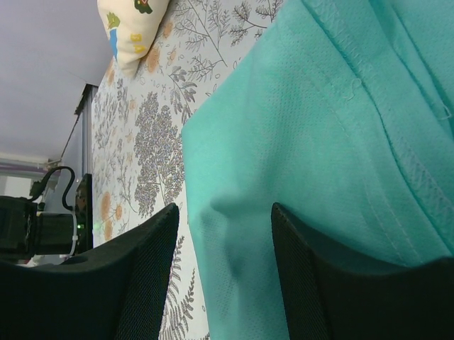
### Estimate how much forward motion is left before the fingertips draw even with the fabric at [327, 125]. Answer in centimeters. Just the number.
1.1

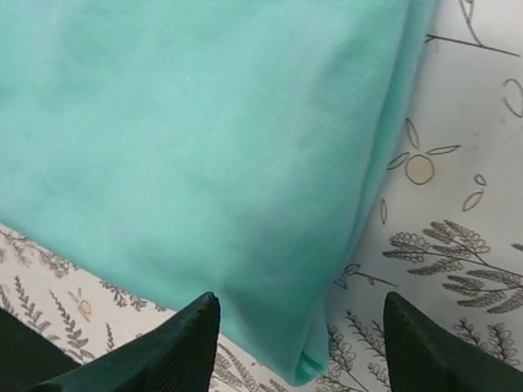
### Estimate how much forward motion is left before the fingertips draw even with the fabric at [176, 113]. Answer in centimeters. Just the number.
5.4

